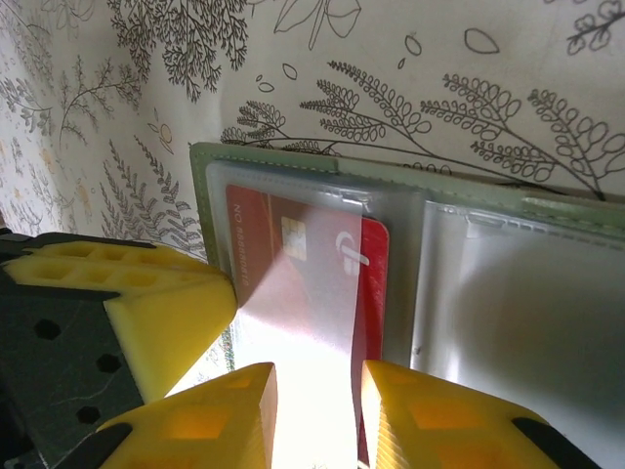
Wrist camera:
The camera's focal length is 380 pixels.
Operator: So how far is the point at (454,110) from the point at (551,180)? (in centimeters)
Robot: Around 2.2 centimeters, point to point.
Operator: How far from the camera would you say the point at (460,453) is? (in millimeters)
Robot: Approximately 57 millimeters.
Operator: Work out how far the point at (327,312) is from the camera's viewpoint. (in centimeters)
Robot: Roughly 10.2 centimeters.
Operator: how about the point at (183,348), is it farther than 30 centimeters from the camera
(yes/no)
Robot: No.
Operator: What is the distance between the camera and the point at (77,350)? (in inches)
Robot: 3.9 inches from the camera.
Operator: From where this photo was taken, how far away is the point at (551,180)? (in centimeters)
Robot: About 6.7 centimeters.
